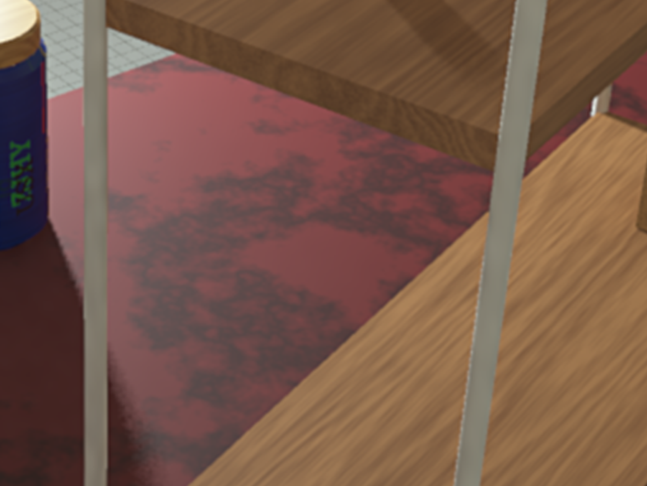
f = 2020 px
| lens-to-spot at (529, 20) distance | 58.3 cm |
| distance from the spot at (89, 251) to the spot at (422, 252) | 35.1 cm |
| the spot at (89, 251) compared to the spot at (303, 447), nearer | the spot at (89, 251) |
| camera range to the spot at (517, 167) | 61.1 cm |
